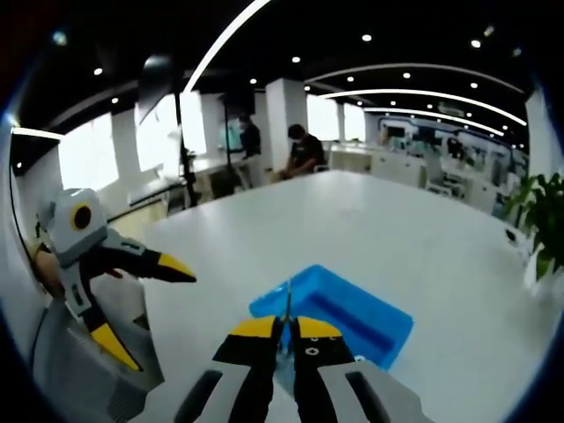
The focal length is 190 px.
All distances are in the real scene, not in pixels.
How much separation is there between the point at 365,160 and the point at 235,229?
3011 mm

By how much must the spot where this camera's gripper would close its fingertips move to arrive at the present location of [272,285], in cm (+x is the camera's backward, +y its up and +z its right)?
(-18.8, -4.0, -2.4)

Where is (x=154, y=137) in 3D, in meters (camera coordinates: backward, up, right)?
(-2.970, 1.926, -2.786)

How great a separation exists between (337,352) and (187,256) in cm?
42.3

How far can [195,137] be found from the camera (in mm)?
3480

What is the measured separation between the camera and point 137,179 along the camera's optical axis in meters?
3.073

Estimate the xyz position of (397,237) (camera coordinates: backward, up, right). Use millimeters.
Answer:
(-412, -28, 290)

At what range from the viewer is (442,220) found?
1.540 feet

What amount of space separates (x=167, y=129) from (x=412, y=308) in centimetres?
451.8

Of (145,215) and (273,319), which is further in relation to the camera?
(145,215)

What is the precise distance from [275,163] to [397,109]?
14.566 feet

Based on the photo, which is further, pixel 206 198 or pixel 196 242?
pixel 206 198

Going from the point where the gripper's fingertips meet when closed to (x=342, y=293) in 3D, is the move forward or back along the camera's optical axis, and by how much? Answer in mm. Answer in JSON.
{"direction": "forward", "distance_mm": 114}

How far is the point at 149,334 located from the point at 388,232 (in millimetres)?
567

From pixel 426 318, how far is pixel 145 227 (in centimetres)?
84.6

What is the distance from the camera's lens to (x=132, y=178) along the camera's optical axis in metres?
3.002

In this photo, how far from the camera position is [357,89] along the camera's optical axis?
12.240ft

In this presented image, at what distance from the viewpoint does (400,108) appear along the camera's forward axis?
4.186m

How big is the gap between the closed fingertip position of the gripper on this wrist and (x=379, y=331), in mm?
161

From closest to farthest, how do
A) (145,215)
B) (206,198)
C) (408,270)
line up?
(408,270)
(206,198)
(145,215)

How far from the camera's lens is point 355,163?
3.021m

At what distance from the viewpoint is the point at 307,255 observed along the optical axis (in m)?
0.386

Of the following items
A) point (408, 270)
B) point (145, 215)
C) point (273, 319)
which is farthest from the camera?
point (145, 215)

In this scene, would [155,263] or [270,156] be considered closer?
[155,263]

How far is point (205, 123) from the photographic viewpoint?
11.466 feet

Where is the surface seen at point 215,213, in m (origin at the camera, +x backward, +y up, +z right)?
(-0.629, 0.045, -0.242)

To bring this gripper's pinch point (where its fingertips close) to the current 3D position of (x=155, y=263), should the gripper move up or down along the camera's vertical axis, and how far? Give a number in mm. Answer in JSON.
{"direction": "up", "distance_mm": 20}
